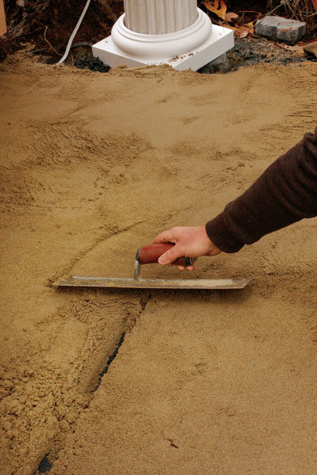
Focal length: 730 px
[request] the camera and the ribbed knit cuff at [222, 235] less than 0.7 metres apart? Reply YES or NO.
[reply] NO.
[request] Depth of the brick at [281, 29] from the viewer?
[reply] Approximately 251.3 centimetres.
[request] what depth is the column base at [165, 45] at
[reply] Approximately 227.8 centimetres.
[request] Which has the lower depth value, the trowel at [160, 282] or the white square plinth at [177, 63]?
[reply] The trowel.
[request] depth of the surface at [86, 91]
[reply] Approximately 216.4 centimetres.
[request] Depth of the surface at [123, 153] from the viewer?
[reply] Approximately 196.3 centimetres.
